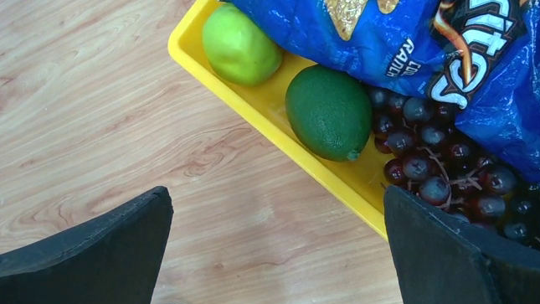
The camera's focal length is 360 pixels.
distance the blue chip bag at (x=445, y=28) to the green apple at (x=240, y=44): 6.0 inches
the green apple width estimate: 2.8 inches
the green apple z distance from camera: 11.5 inches
